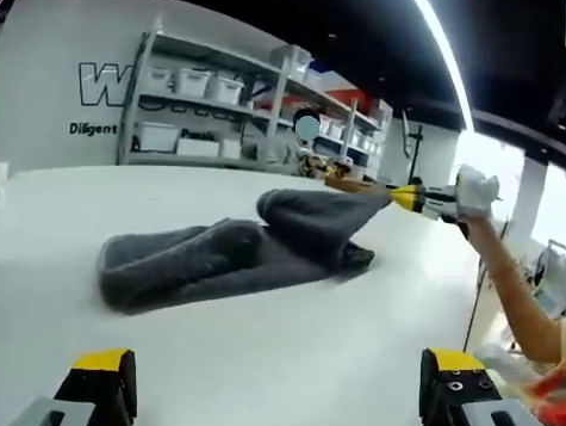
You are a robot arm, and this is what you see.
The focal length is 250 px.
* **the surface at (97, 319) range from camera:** 15.6 cm.
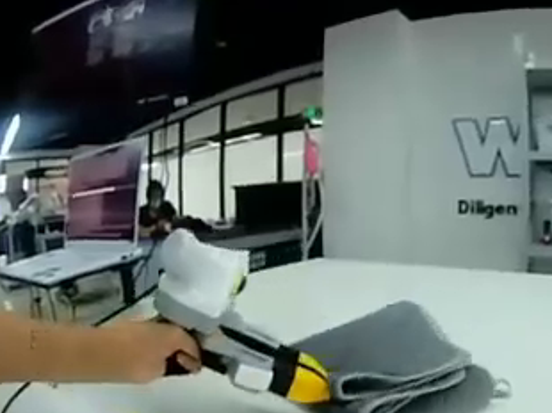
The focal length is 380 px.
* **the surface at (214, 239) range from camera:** 260.9 cm.
